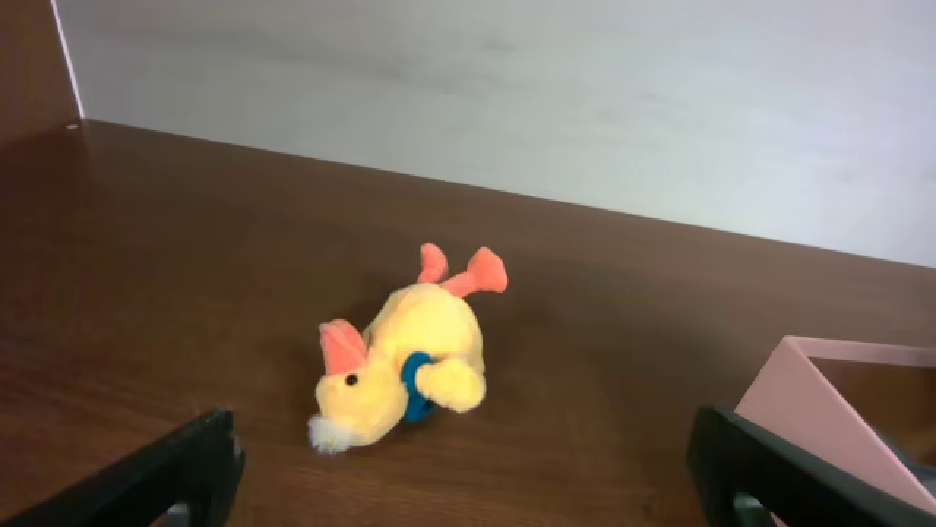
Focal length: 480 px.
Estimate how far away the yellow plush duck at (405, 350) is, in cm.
28.4
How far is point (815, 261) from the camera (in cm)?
58.2
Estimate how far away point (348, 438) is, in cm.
25.4
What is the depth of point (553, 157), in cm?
59.6
